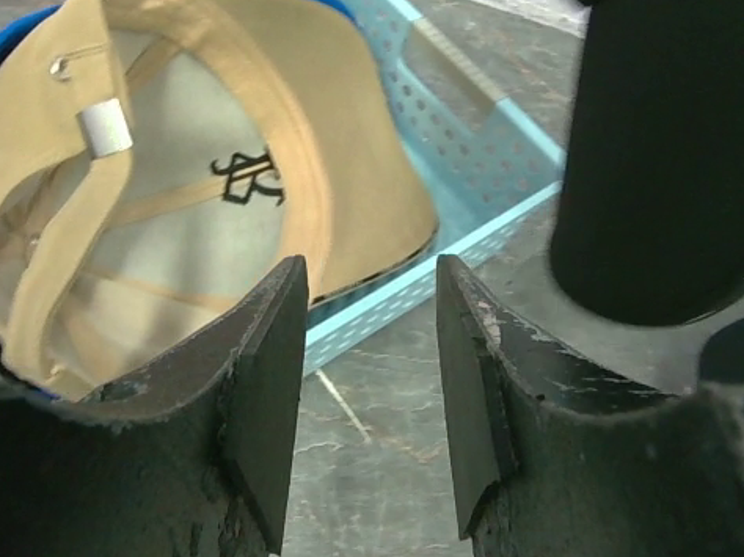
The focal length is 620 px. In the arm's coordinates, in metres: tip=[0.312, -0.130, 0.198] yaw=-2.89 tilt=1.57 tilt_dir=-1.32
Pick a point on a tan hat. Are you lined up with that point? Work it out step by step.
Tan hat: pixel (173, 138)
Going straight down, the gripper lands at: (275, 476)
Error right in the picture ≈ -0.079 m
Error up in the picture ≈ 0.162 m
Picture right, in the arm's axes = (cos(yaw), sin(yaw)) = (cos(-2.89), sin(-2.89)) = (-0.969, -0.249)
Picture up, in the arm's axes = (-sin(yaw), cos(yaw)) = (0.249, -0.969)
Move = error right × picture right + error up × picture up = -0.079 × (-0.969, -0.249) + 0.162 × (0.249, -0.969) = (0.117, -0.137) m
Goal = tip + move = (0.312, -0.130) + (0.117, -0.137) = (0.429, -0.267) m
Distance to move = √(0.117² + (-0.137)²) = 0.180 m
Lined up (within 0.02 m)? 0.180 ≥ 0.02, so no
